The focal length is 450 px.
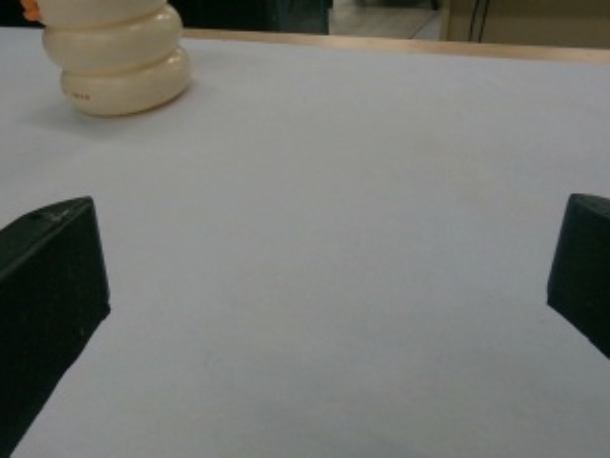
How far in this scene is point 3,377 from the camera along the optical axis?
6.0 cm

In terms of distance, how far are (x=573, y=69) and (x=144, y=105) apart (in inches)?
12.66

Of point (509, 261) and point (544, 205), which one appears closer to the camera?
point (509, 261)

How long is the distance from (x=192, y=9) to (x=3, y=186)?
130.2 cm

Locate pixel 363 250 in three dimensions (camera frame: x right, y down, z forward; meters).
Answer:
(0.026, 0.010, 0.201)

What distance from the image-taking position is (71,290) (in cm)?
7.6

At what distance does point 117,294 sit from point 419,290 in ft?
0.414

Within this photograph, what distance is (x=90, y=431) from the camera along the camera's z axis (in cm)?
14.5

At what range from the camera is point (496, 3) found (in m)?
1.314

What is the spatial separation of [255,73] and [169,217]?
20.7 centimetres

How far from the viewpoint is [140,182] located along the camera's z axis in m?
0.266

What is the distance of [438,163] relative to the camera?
0.826 ft

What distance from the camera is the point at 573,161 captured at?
0.794 ft

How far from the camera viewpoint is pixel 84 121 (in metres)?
0.343

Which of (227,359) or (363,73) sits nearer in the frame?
(227,359)

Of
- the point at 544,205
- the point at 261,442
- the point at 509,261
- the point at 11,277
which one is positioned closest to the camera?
the point at 11,277

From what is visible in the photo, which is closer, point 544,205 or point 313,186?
point 544,205

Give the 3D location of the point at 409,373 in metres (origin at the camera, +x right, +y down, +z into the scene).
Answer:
(0.034, 0.048, 0.151)

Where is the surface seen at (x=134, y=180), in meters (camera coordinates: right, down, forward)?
(-0.102, -0.029, 0.268)

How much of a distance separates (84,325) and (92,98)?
11.71 inches

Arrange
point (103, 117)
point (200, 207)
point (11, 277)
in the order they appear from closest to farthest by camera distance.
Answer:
point (11, 277), point (200, 207), point (103, 117)

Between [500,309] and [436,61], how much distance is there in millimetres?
270

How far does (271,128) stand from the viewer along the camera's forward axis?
1.006ft
